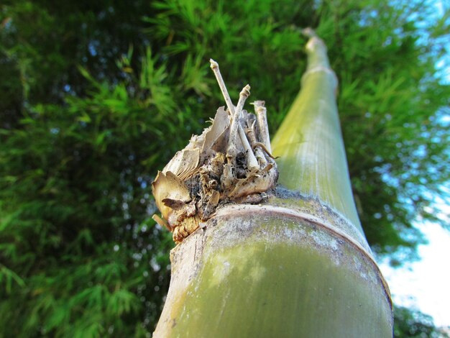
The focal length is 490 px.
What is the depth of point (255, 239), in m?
0.188
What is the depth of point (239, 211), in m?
0.199
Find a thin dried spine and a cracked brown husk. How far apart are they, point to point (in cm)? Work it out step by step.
Thin dried spine: pixel (222, 85), depth ≈ 21.6 cm
Cracked brown husk: pixel (216, 167), depth ≈ 21.4 cm
Difference in the image plane ≈ 3.6 cm
Depth difference = 21.6 − 21.4 = 0.2 cm
Distance = √(difference in the image plane² + depth difference²) = √(3.6² + 0.2²) = 3.6 cm
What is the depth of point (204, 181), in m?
0.210
